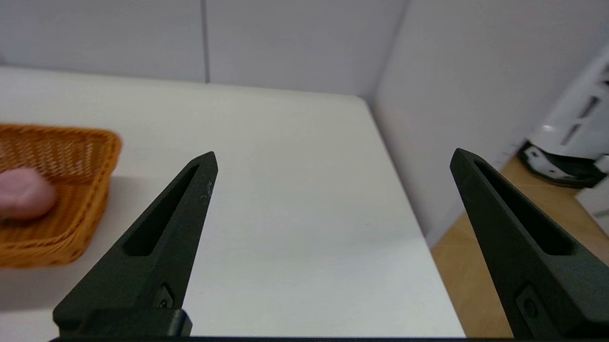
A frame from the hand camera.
**Question:** Tell me how much more distant the surface at (563, 164) is than the surface at (523, 24). Answer in meters. Use a full sentence.
**Answer:** The extra depth of the surface at (563, 164) over the surface at (523, 24) is 1.384 m.

**Question:** Tell me the distance from the viewpoint to the basket at (71, 156). Answer in meters. Use a full sentence.
**Answer:** Looking through the camera, the basket at (71, 156) is about 0.400 m away.

**Question:** Say whether the surface at (105, 206) is located less than 0.7 m from the camera that shot this.
**Answer:** yep

**Question:** Distance from the basket at (71, 156) to the surface at (450, 142)? Answer in meters. Use a full sentence.
**Answer:** The estimated distance from the basket at (71, 156) to the surface at (450, 142) is 0.523 m.

